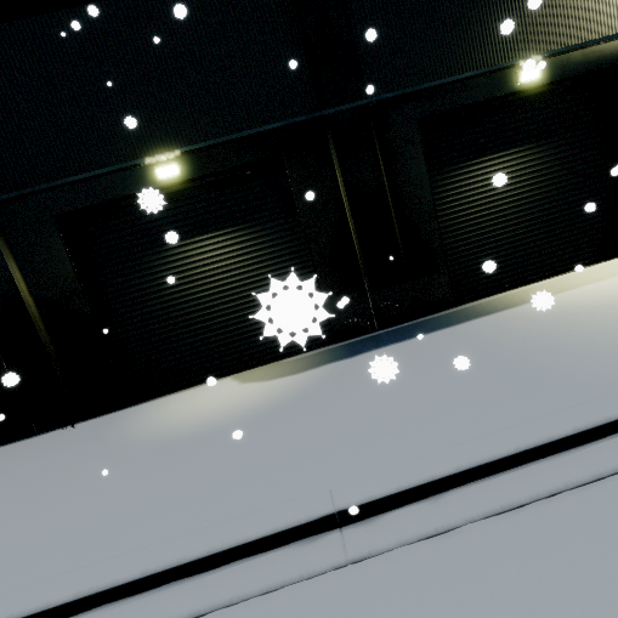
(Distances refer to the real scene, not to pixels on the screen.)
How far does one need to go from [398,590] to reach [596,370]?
3.70m

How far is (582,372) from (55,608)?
634 centimetres

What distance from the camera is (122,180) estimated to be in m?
8.27

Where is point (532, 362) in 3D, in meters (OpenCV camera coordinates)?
(3.25, 0.78, 5.49)

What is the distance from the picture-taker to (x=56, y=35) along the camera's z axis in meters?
7.73

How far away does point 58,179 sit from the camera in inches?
322

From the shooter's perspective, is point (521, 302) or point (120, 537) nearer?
point (120, 537)

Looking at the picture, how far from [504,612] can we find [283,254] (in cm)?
755

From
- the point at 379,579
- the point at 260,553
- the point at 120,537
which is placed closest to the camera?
the point at 379,579

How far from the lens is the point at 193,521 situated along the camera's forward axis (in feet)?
14.1

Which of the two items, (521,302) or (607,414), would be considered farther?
(521,302)

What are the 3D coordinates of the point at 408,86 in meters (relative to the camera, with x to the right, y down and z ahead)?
(2.17, -4.80, 8.34)

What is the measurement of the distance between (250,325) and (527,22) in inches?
359

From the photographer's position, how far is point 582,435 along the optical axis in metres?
3.87

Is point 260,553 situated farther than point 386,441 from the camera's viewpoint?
No

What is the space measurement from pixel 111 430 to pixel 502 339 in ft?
24.8

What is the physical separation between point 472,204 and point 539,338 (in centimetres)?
428

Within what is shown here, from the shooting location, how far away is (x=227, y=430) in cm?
627

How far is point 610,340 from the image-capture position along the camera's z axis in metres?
5.44

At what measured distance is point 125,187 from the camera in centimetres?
830

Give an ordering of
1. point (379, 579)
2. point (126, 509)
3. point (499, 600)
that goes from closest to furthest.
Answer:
point (499, 600) → point (379, 579) → point (126, 509)

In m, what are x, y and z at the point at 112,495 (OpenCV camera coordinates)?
(-2.63, 2.52, 5.34)

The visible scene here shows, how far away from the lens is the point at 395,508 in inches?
152
